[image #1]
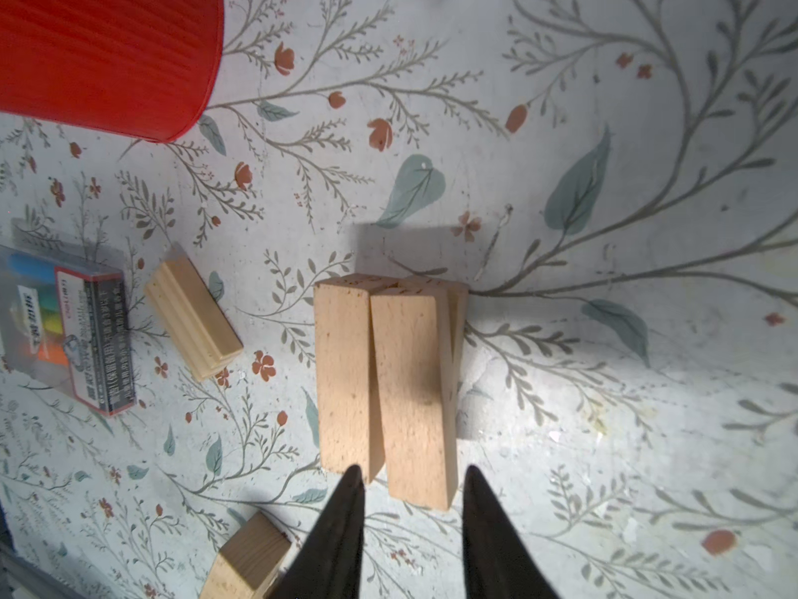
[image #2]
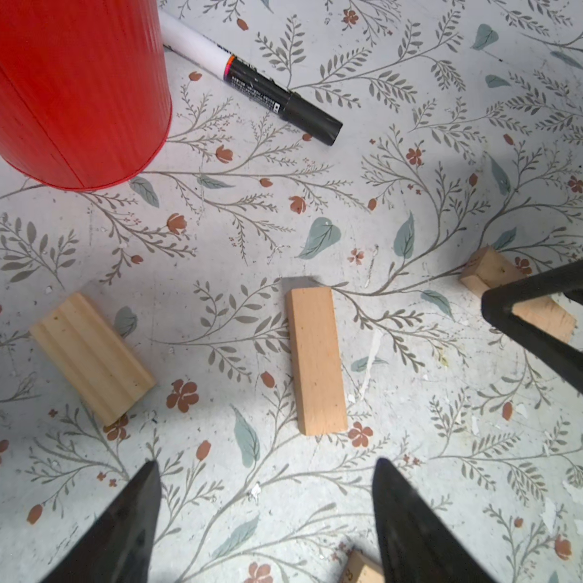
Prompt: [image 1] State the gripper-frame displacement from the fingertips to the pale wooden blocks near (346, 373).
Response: left: 0.024 m, up: 0.004 m, forward: 0.039 m

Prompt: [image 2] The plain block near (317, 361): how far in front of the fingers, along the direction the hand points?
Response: roughly 0.086 m

